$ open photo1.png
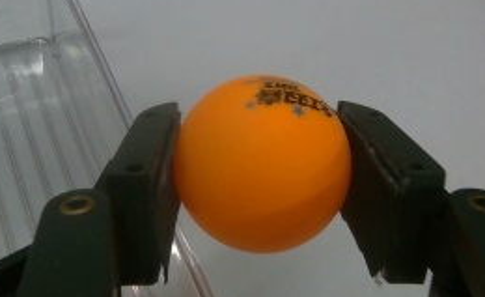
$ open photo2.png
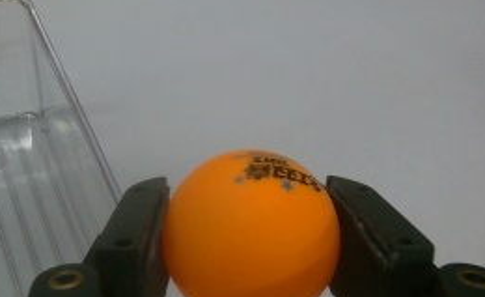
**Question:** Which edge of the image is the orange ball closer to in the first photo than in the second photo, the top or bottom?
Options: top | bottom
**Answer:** top

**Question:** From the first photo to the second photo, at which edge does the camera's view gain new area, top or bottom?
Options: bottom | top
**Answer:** top

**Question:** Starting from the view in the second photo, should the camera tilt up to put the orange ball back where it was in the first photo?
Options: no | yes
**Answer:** no

